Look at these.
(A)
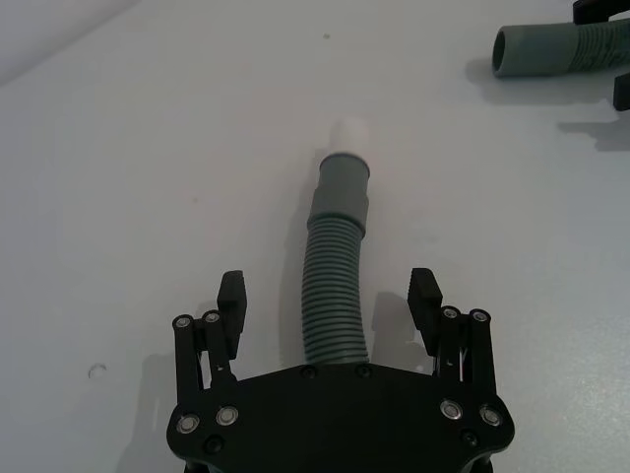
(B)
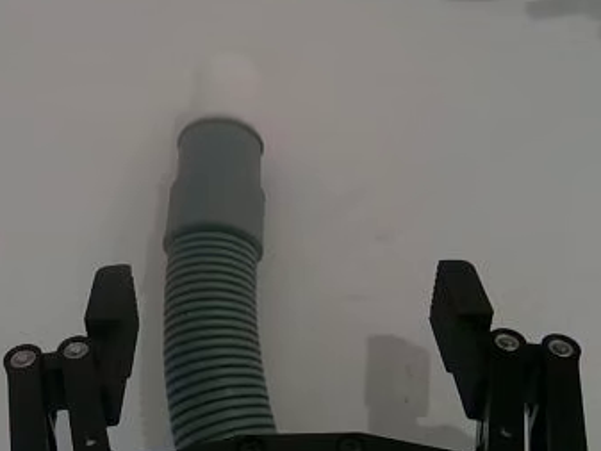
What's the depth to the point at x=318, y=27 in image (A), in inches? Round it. 13 in
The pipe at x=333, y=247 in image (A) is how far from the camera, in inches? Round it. 7 in
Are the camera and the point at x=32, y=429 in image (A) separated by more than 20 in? no
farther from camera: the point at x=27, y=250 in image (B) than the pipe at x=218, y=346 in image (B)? yes
